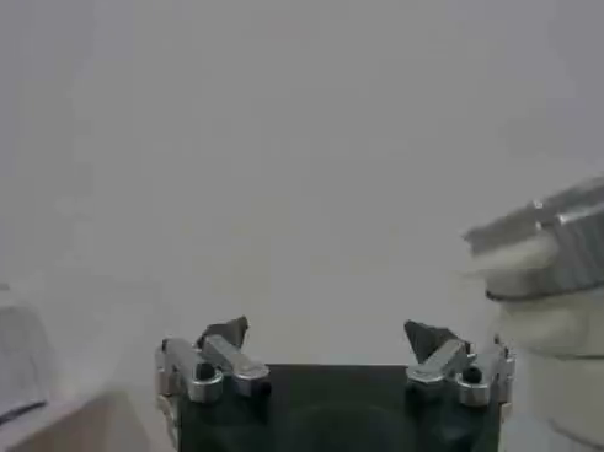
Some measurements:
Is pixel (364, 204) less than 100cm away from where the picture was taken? Yes.
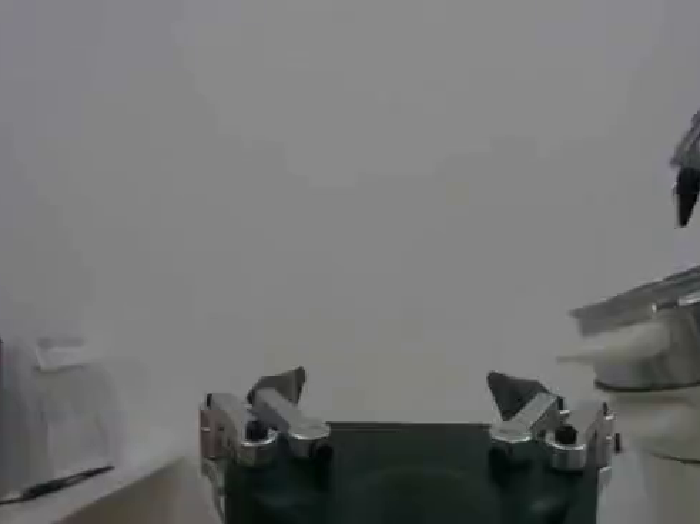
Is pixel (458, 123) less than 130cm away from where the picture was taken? Yes.
